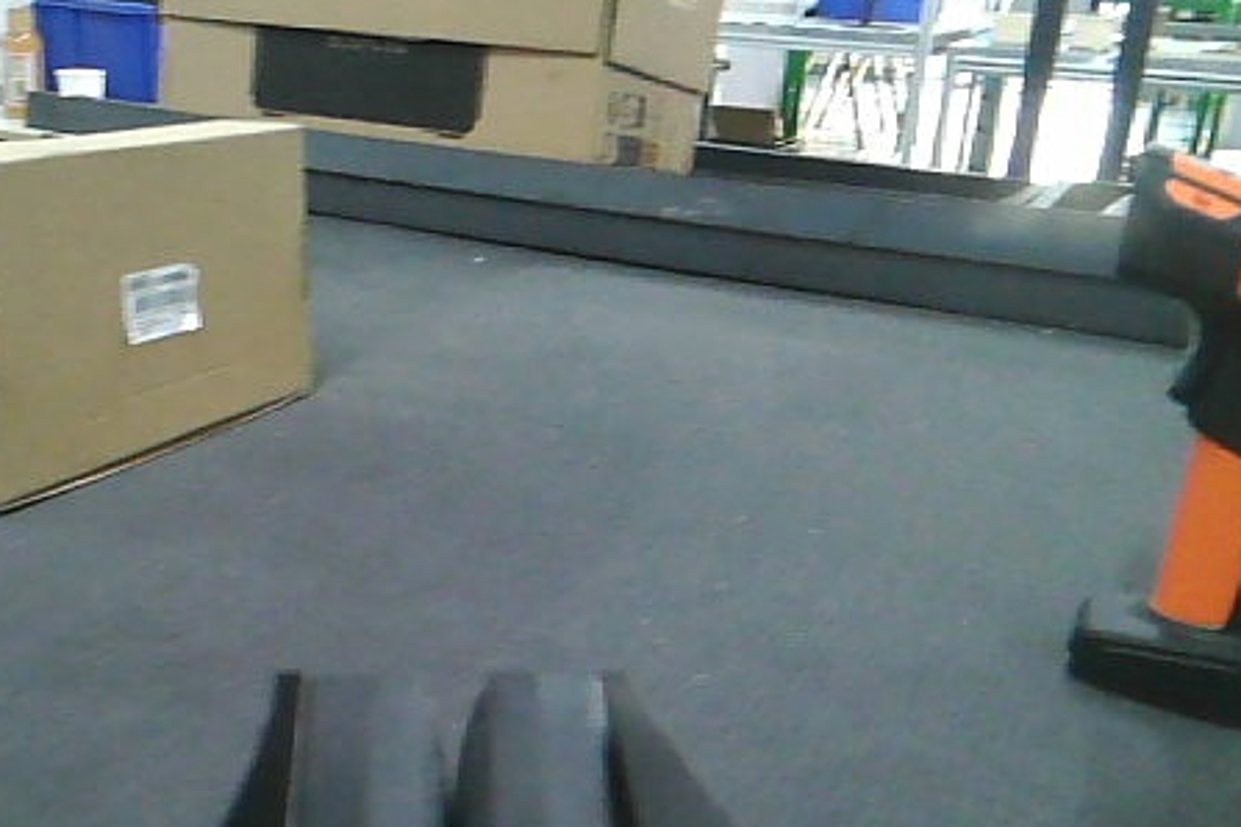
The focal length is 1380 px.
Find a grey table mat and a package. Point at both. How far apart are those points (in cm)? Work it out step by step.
Grey table mat: pixel (678, 500), depth ≈ 63.2 cm
Package: pixel (95, 301), depth ≈ 61.3 cm
Offset in the image plane ≈ 27.7 cm
Depth offset = 63.2 - 61.3 = 1.9 cm
Distance = √(offset in the image plane² + depth offset²) = √(27.7² + 1.9²) = 27.8 cm
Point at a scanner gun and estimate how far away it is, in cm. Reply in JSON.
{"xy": [1231, 450], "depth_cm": 45.7}
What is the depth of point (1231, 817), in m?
0.410
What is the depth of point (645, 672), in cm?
48.1
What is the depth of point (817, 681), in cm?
47.9
